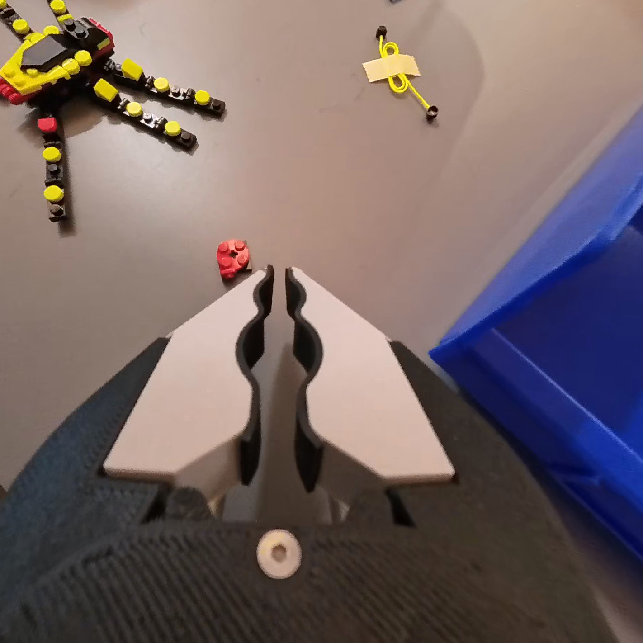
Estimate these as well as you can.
Compute the depth of the small red round brick at pixel (233, 257) in camera coordinates. [centimetres] No need to be exact.
Answer:
Around 18 centimeters
The surface at (91, 28) or the surface at (177, 444): which one is farther away from the camera?
Answer:
The surface at (91, 28)
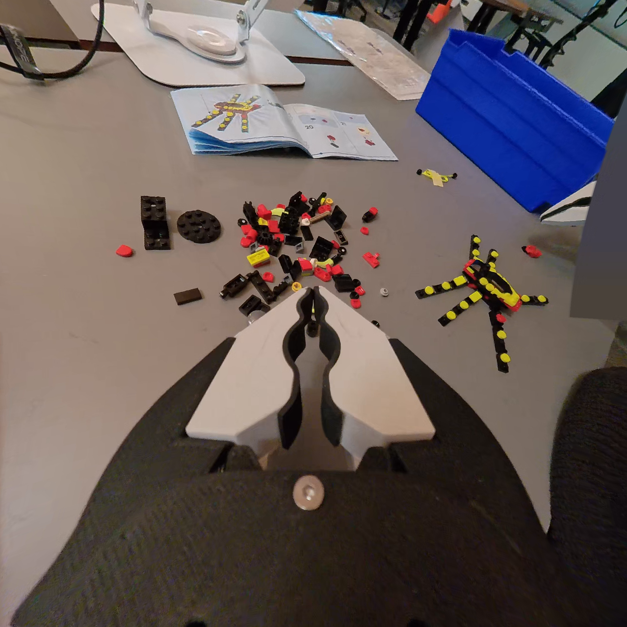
Compute the depth of the open instruction booklet at pixel (281, 125) in camera coordinates. [centimetres] No need to be exact.
Answer:
Around 28 centimeters
The grey table at pixel (85, 339) or the black bracket brick at pixel (154, 222): which one is farther away from the camera?
Answer:
The black bracket brick
